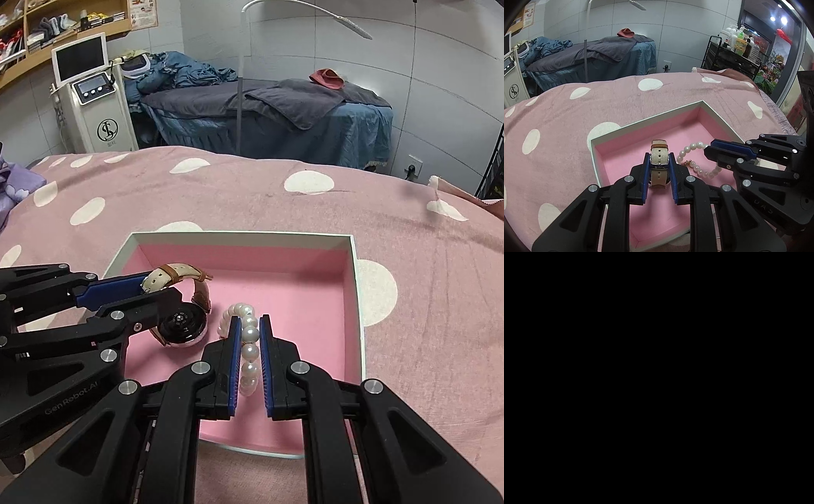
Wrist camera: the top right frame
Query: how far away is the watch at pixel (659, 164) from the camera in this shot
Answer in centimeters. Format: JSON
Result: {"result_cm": 10.7}
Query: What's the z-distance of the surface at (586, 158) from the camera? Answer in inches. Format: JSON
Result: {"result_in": 6.4}
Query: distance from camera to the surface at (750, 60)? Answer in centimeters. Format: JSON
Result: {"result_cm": 56.6}
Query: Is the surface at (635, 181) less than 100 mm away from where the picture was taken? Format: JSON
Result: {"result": true}
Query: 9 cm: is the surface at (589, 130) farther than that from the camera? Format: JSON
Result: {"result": true}
